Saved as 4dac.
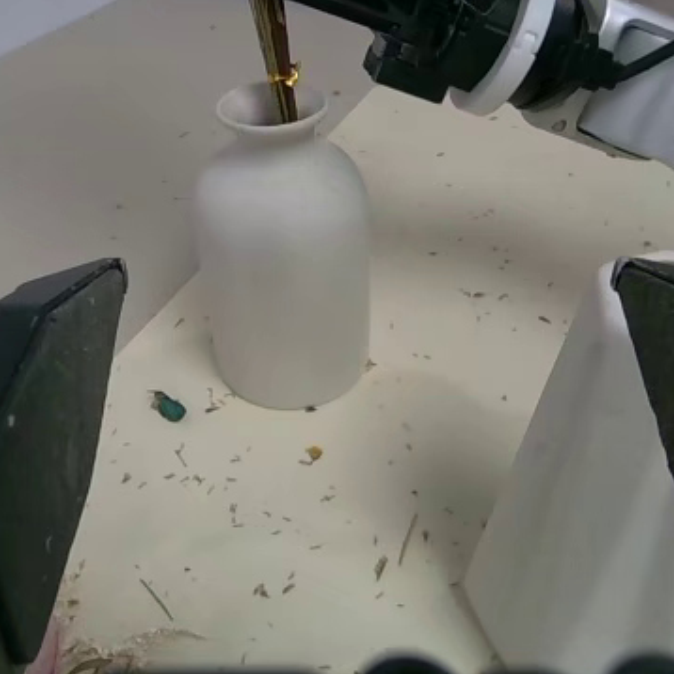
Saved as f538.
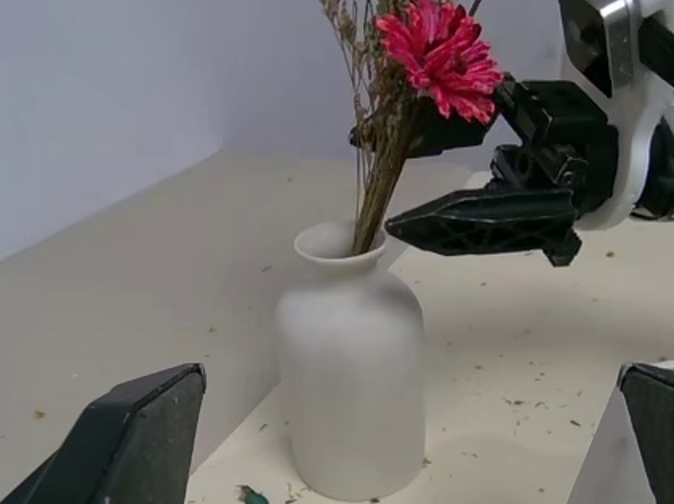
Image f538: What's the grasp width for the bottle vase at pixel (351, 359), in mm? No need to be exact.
73 mm
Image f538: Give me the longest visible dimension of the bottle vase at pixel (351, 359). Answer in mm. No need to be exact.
151 mm
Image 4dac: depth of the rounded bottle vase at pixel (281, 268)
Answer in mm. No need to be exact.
301 mm
